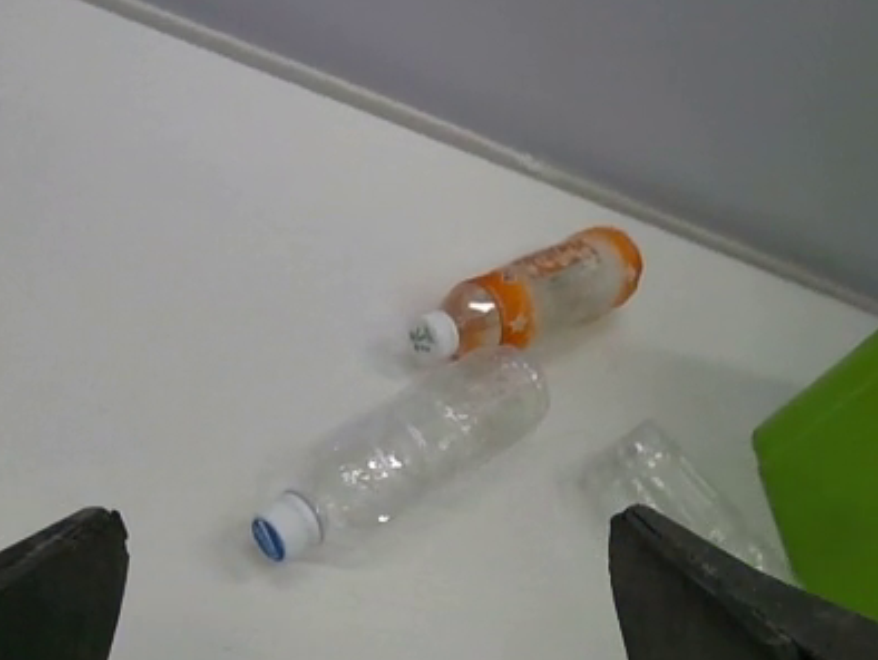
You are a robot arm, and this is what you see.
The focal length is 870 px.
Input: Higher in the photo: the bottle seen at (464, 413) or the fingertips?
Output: The bottle seen at (464, 413) is higher in the photo.
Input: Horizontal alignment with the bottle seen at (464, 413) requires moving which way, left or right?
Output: Pretty sure it's right.
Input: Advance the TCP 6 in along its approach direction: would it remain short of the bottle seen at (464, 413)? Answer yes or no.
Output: yes
